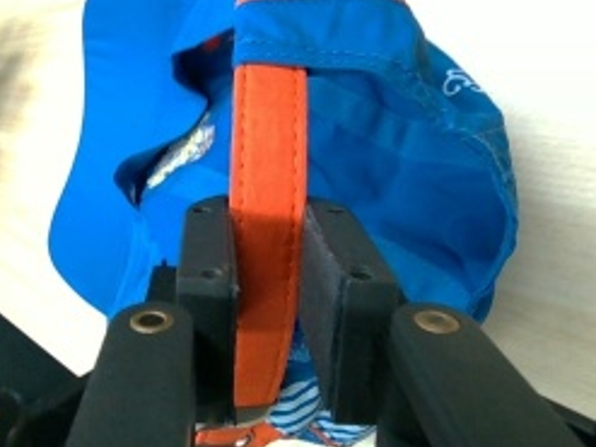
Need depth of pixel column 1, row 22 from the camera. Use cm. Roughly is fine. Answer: 42 cm
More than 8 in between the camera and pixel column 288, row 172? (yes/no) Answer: no
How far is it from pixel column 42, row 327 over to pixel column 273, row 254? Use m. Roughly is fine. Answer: 0.25 m
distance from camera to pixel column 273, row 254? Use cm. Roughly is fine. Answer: 10 cm
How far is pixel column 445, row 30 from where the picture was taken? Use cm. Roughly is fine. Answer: 20 cm
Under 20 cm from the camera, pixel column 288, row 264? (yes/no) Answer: yes
